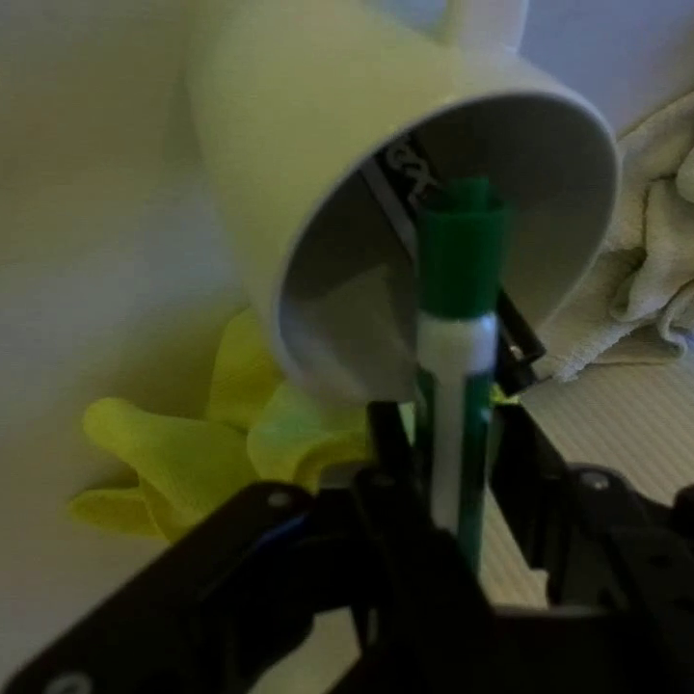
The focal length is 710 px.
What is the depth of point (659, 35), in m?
0.264
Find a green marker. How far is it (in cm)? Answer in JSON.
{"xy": [462, 225], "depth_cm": 12.8}
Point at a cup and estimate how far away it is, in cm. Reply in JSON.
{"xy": [316, 78], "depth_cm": 13.9}
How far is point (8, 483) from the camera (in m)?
0.301
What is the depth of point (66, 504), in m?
0.325
